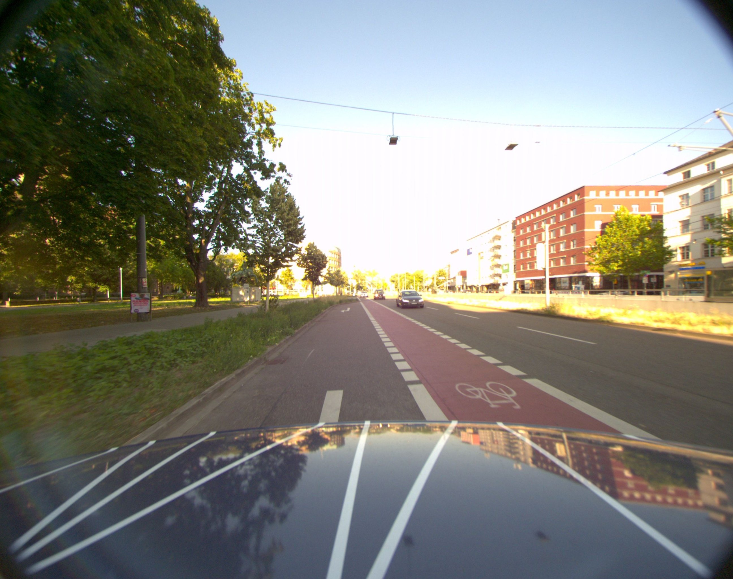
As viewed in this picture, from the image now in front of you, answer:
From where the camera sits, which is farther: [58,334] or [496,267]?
[496,267]

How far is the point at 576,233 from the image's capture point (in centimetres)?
5000

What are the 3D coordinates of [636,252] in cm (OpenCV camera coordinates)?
(3378, -495, 3240)

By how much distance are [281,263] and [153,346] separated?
7.58 meters

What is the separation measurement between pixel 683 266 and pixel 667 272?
181 cm

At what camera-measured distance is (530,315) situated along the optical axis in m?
13.1

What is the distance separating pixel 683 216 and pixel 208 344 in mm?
53820

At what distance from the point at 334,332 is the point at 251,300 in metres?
23.4

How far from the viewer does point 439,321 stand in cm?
1289

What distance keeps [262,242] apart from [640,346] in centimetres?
1560

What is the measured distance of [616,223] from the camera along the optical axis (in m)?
34.5

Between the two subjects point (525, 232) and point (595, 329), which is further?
point (525, 232)

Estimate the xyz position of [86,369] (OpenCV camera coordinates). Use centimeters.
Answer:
(-531, 145, 485)

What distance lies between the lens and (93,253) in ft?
60.3

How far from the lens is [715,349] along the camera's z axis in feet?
19.8

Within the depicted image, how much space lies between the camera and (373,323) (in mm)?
12682

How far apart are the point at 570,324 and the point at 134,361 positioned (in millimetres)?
13805

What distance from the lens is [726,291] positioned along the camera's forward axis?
957cm

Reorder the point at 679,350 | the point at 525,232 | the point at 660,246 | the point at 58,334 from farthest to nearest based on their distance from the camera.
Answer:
the point at 525,232
the point at 660,246
the point at 58,334
the point at 679,350

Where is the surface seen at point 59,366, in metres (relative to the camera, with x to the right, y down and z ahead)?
(-5.79, 1.40, 4.83)

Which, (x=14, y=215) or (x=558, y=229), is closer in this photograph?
(x=14, y=215)

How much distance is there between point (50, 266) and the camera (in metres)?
14.6

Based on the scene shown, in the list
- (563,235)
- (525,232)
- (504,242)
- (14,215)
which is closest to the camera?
(14,215)
